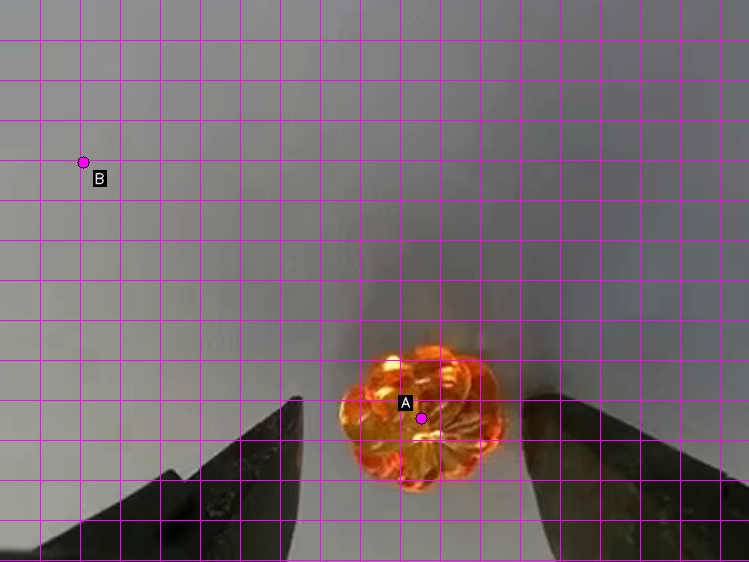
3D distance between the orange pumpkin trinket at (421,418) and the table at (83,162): 69mm
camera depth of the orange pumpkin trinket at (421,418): 103mm
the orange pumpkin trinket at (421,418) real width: 25mm
